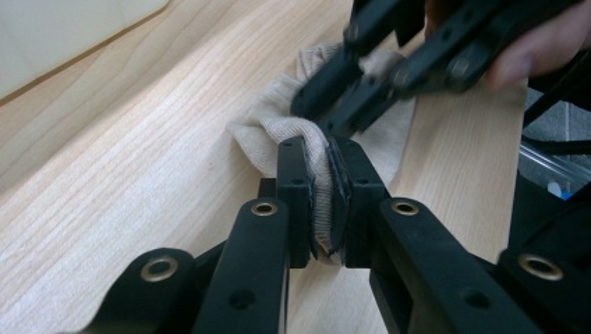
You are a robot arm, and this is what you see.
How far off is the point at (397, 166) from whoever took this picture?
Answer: 17.3 centimeters.
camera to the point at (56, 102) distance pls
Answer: 15.4 centimeters.
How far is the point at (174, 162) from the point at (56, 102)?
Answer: 7.0 centimeters.
